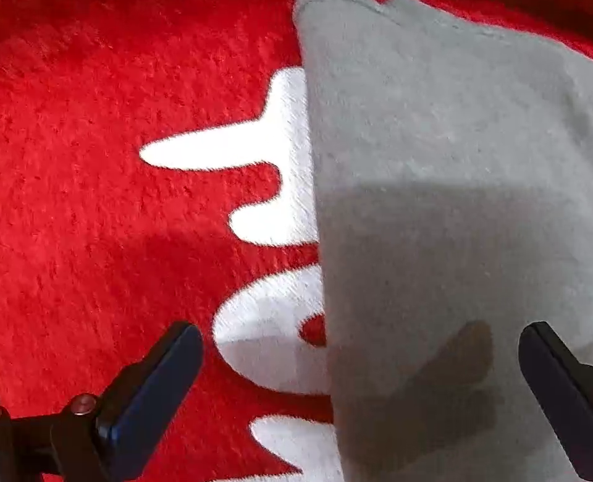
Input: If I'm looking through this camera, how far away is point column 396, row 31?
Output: 6.6 in.
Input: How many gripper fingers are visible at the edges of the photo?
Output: Two
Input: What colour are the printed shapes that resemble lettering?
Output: White
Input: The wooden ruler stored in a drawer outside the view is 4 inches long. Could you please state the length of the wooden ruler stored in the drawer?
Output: The wooden ruler is 4 inches long.
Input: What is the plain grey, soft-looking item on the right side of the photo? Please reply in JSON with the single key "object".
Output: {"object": "fabric"}
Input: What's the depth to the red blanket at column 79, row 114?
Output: 8.5 in.
